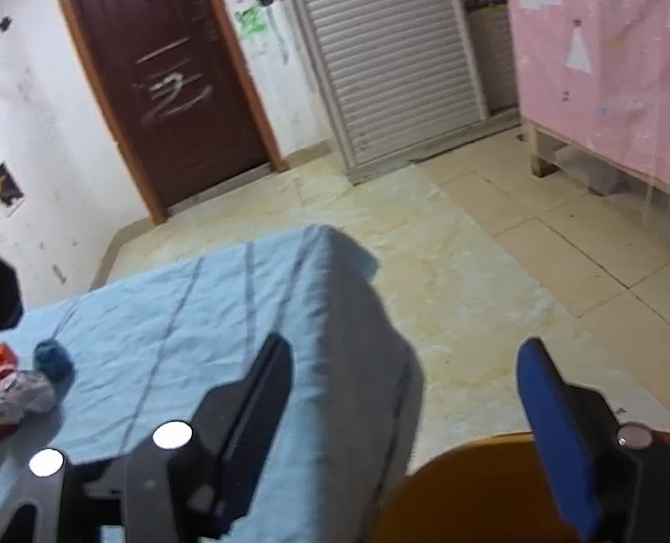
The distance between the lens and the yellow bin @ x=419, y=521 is twenty-nine centimetres.
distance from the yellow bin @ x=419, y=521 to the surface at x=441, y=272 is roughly one hundred twenty-two centimetres
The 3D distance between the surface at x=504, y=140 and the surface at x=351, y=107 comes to seventy-six centimetres.
